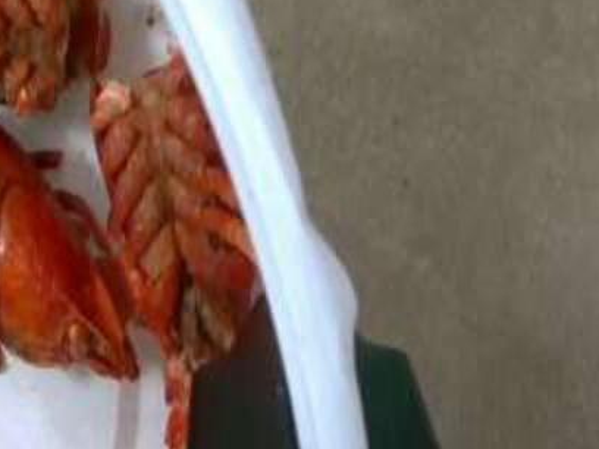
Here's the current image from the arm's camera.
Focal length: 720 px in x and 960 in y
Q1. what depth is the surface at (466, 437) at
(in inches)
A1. 29.3 in.

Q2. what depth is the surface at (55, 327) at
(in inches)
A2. 5.6 in.

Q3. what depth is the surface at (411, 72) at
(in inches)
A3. 29.1 in.

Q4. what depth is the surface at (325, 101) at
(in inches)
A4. 30.3 in.

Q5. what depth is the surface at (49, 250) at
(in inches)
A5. 5.6 in.

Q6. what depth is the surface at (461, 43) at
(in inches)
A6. 28.4 in.

